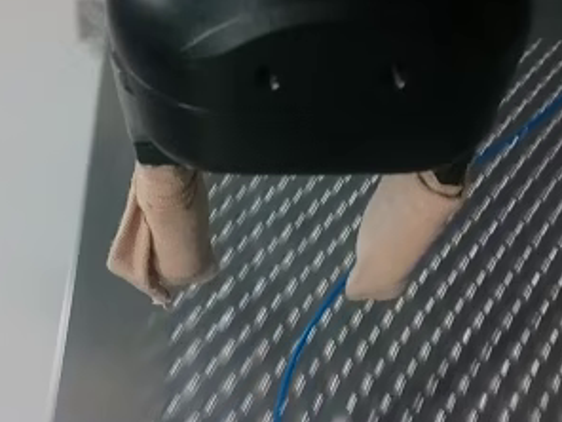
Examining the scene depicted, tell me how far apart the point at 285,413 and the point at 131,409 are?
8.5 centimetres

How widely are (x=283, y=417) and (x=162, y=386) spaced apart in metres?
0.070

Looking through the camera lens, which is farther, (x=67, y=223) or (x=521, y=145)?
(x=521, y=145)

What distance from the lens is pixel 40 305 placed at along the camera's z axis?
331 millimetres

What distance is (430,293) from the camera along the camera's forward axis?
38.2cm

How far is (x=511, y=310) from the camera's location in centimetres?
38.6

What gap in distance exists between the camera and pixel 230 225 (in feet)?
1.261

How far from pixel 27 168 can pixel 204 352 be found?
17.8cm

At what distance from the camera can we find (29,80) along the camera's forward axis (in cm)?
43.5

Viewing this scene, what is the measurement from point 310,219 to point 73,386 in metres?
0.185

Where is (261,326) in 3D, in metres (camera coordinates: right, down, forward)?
(-0.012, 0.070, 0.347)

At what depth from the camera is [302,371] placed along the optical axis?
33.5 cm

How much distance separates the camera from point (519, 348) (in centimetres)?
37.1

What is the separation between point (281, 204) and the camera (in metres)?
0.401

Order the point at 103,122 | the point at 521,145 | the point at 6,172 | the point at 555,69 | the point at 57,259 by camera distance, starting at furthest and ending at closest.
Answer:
the point at 555,69 > the point at 521,145 > the point at 103,122 > the point at 6,172 > the point at 57,259

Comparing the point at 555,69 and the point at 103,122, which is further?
the point at 555,69

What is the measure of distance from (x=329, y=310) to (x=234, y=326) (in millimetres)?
61

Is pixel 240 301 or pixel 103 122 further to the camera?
pixel 103 122

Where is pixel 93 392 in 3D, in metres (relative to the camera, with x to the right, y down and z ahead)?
(-0.102, 0.099, 0.308)

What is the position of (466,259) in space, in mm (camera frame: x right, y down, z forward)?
(127, 33, 402)

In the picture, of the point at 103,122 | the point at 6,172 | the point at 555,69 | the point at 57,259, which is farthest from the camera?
the point at 555,69

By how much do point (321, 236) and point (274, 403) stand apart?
4.68 inches

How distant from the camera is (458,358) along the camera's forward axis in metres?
0.359
